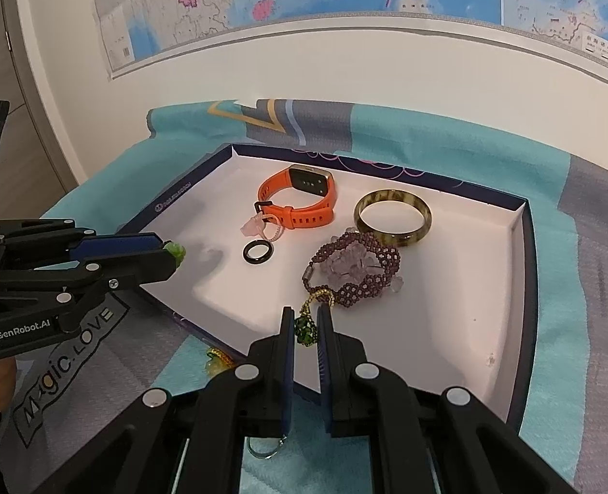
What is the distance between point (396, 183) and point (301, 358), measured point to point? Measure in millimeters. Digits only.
162

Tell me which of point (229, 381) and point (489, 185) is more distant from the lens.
point (489, 185)

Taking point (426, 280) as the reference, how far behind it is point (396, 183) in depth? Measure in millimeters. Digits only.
56

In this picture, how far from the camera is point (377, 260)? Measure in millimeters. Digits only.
175

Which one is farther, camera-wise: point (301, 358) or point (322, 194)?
point (322, 194)

